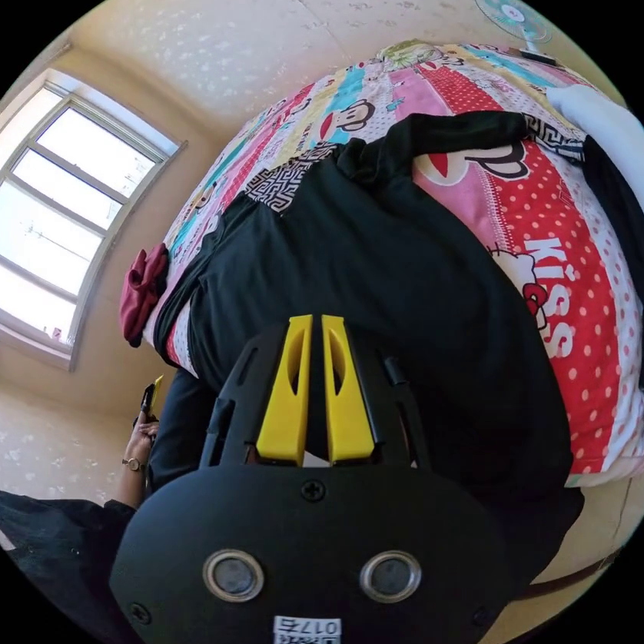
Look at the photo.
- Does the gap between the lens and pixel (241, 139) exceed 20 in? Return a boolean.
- true
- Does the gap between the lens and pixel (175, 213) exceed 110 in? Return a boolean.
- false
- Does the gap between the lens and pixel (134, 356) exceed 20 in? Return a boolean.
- true
